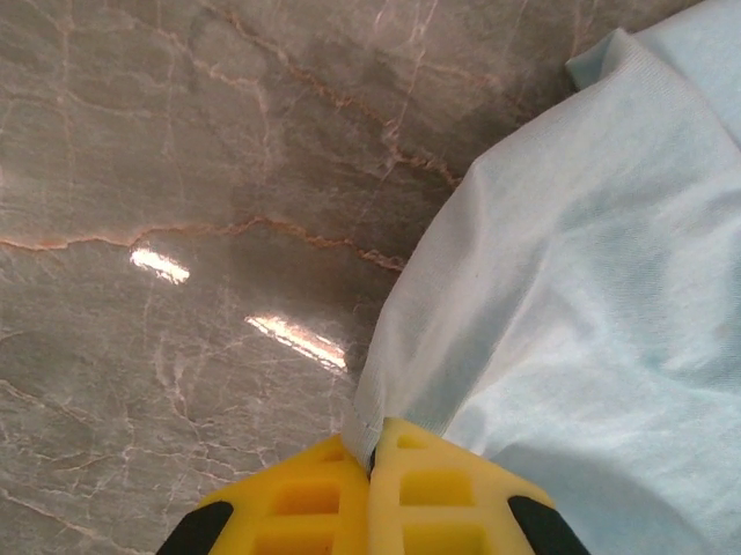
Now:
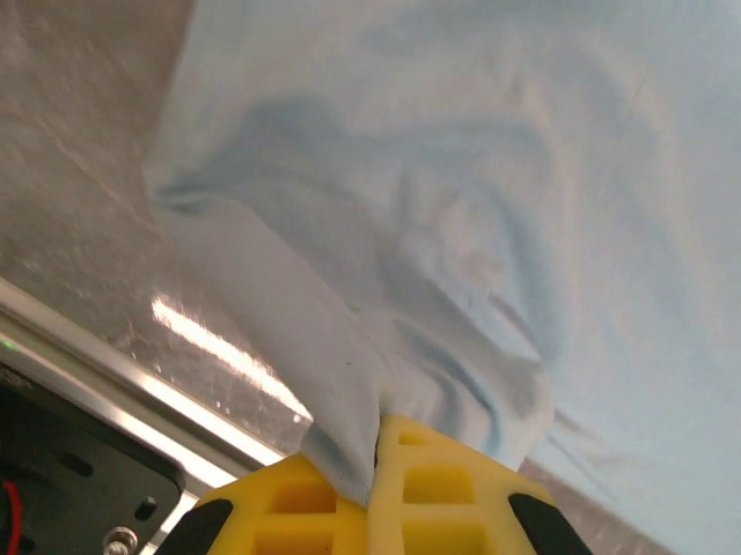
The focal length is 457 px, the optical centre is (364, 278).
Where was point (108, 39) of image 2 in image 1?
[30, 377]
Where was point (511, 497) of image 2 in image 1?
on the gripper
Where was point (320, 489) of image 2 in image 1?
on the gripper
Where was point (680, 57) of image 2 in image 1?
out of view
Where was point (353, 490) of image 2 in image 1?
on the gripper
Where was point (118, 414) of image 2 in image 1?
out of view
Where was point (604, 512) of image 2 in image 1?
out of view
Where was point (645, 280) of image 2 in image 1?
out of view
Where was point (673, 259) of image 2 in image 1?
out of view
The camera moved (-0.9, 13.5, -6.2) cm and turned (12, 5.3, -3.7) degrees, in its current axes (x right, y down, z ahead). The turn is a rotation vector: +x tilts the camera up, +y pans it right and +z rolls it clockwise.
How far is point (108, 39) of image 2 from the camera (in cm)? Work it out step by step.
Match in image 1: (30, 377)
Lens distortion: small
With the camera's turn undone = (30, 377) rotated by (-12, -5.3, 3.7) degrees = (-77, 469)
Disparity in y = 469 − 39 = 430 px
Pixels from centre = 469 − 278 = 191 px
Depth = (focal length × move down − pixels from centre × move ahead) / disparity = (457 × 13.5 − 191 × (-6.2)) / 430 = (6169.5 − (-1184.2)) / 430 = 7353.7 / 430 = 17.1 cm
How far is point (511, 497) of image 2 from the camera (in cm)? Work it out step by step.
Match in image 1: it moves with the camera, so can't triangulate
Depth by eye ≈ 6.3 cm
